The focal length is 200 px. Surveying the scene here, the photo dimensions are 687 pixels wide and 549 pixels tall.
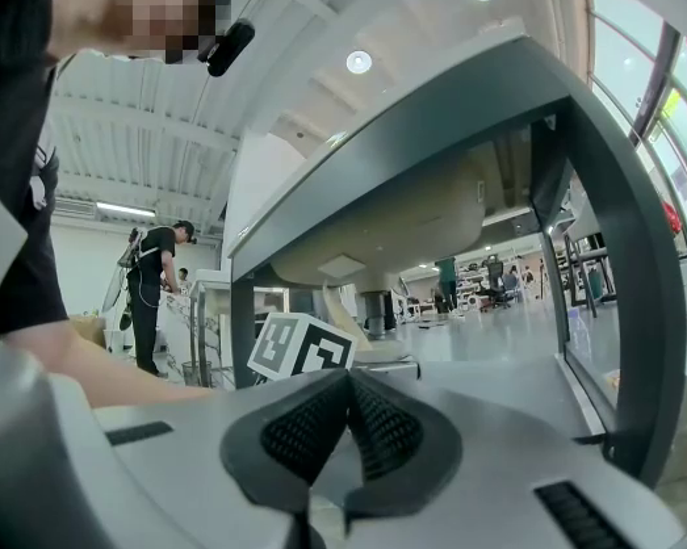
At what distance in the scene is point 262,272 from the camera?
1.671 ft

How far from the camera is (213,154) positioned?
7.661 feet

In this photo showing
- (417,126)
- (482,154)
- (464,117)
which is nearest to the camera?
(464,117)

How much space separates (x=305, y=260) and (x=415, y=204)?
0.745 ft

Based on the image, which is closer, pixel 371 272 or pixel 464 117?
pixel 464 117

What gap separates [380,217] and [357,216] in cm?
2.9

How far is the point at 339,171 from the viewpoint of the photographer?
0.661 feet

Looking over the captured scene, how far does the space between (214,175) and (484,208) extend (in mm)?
3729

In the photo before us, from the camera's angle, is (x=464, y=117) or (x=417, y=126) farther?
(x=417, y=126)

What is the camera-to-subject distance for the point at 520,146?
7.00 inches

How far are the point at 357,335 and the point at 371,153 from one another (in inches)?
9.05

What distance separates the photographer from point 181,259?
3.431 meters

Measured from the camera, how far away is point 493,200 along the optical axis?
0.988 ft

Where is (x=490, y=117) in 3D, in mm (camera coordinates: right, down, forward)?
(97, -106, 92)

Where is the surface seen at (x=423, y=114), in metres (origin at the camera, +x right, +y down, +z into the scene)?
(0.064, -0.132, 0.129)

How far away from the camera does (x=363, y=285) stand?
374 millimetres

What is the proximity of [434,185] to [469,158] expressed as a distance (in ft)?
0.210

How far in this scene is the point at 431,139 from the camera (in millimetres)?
125

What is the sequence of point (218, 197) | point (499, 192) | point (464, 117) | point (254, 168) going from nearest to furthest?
point (464, 117) → point (499, 192) → point (254, 168) → point (218, 197)

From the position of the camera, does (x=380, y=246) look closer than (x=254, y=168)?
Yes

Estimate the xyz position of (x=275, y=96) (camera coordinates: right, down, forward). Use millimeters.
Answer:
(-683, -1716, 1494)

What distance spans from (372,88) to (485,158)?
217.43 inches

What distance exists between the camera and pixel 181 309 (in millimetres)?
1394
